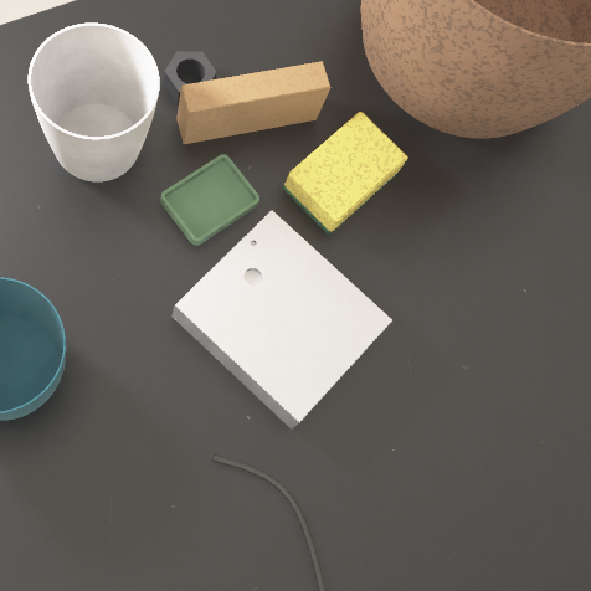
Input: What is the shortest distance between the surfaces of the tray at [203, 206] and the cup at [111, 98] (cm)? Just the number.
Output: 3.5
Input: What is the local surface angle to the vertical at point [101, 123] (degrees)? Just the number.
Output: 90
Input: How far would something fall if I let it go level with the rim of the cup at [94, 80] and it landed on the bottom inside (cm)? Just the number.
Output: 9.9
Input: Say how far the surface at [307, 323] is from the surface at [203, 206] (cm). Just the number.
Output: 13.7
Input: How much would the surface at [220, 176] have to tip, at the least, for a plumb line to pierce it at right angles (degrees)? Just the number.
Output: 0
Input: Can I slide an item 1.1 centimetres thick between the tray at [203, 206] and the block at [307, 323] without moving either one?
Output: Yes.
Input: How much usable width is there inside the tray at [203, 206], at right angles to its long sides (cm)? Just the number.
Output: 4.7
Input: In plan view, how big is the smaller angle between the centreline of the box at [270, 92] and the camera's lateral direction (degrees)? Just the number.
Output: 16
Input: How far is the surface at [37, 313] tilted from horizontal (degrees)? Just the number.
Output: 81
